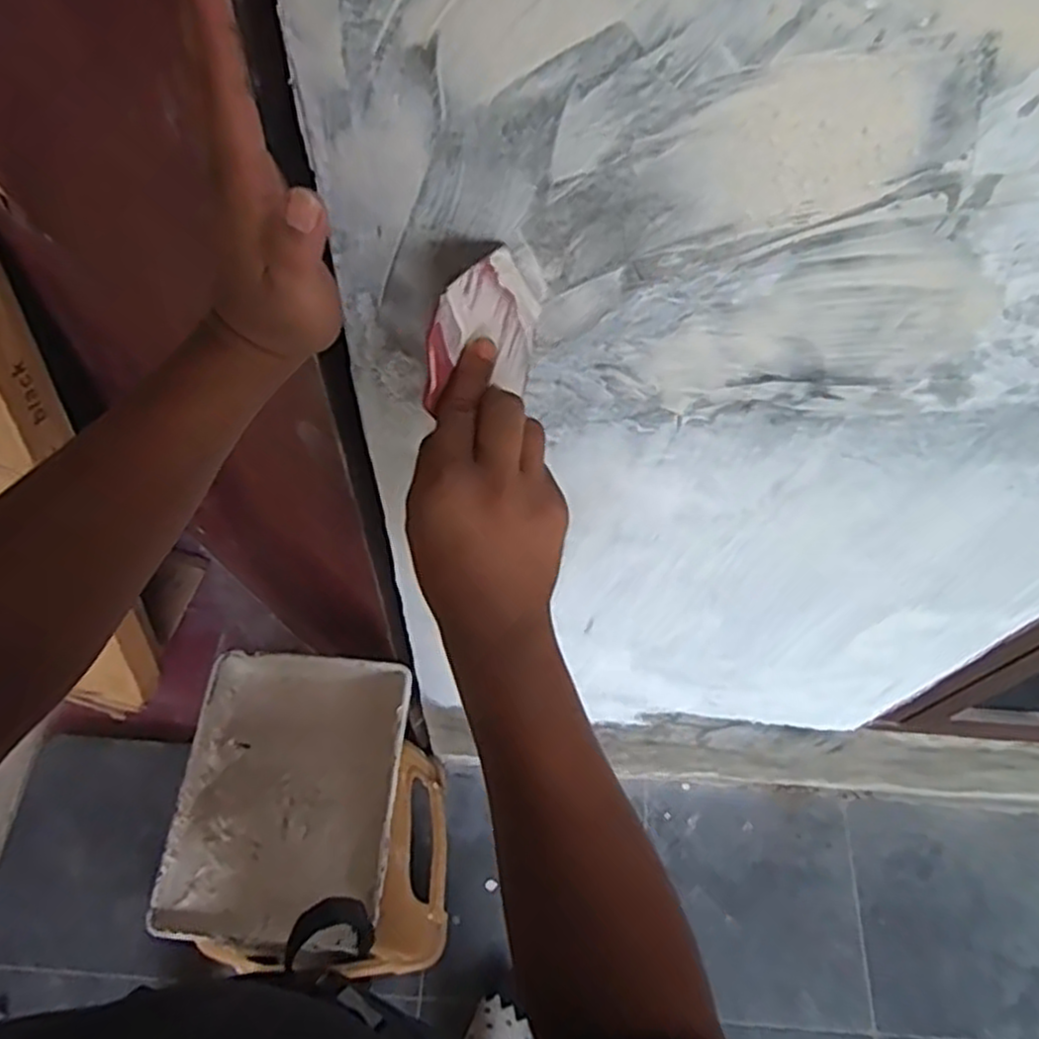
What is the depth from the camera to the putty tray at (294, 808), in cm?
99.4
